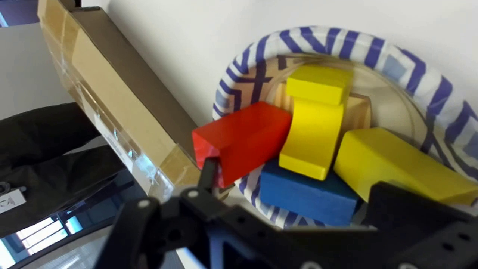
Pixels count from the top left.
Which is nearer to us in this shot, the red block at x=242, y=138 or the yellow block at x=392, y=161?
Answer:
the yellow block
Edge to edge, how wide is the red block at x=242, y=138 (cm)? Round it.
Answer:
4 cm
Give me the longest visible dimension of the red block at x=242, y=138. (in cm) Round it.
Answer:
7 cm
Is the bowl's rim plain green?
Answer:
No, it's white with blue markings.
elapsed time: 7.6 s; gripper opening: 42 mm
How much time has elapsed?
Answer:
7.6 s
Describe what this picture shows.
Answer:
A black gripper is over a patterned bowl of coloured blocks on a pale surface, with a cardboard box and someone in dark clothing off to the left.
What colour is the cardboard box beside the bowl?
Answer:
The cardboard box is brown.
